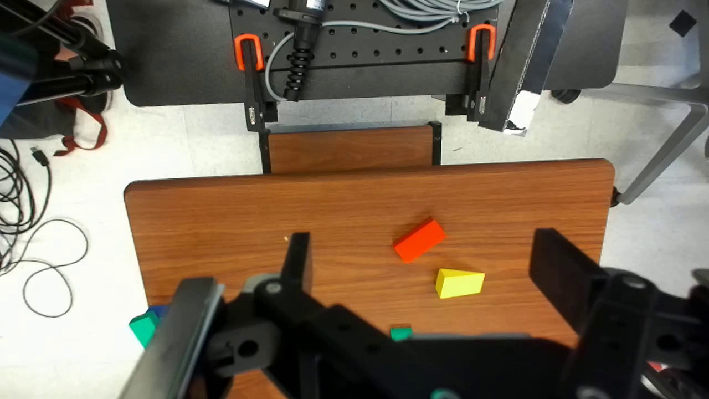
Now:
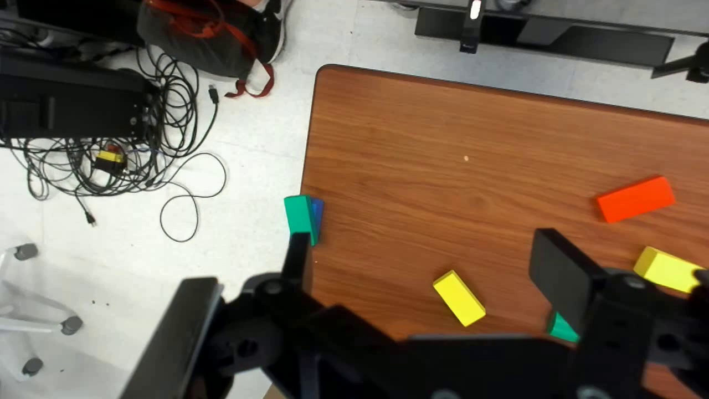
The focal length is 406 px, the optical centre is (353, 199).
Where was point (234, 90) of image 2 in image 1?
[62, 147]
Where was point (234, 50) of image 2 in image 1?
[46, 110]
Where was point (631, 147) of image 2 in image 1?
[407, 200]
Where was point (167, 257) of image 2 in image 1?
[45, 335]
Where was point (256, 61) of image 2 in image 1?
[78, 111]
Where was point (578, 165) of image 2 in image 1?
[374, 223]
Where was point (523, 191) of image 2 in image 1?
[340, 252]
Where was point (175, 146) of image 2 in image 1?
[13, 221]
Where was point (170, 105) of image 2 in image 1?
out of view
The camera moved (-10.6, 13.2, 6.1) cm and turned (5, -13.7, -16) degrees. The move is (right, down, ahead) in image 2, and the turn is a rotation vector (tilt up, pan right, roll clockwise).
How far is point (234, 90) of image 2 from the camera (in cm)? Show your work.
Same point in image 1: (62, 147)
Lens distortion: small
Corrected for the turn = (62, 147) rotated by (-5, 13.7, 16) degrees = (208, 131)
Disparity in y = 131 - 90 = 41 px
Pixels from centre = 131 - 199 = -68 px
Depth = (focal length * move down - pixels from centre * move ahead) / disparity = (406 * 13.2 - (-68) * 6.1) / 41 = (5359.2 - (-414.8)) / 41 = 5774 / 41 = 140.8 cm
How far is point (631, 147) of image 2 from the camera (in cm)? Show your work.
Same point in image 1: (407, 200)
Lens distortion: small
Corrected for the turn = (407, 200) rotated by (-5, 13.7, 16) degrees = (503, 266)
Disparity in x = 503 - 631 = -128 px
Pixels from centre = 503 - 353 = 150 px
Depth = (focal length * move right - pixels from centre * move ahead) / disparity = (406 * (-10.6) - 150 * 6.1) / (-128) = (-4303.6 - 915) / (-128) = -5218.6 / (-128) = 40.8 cm
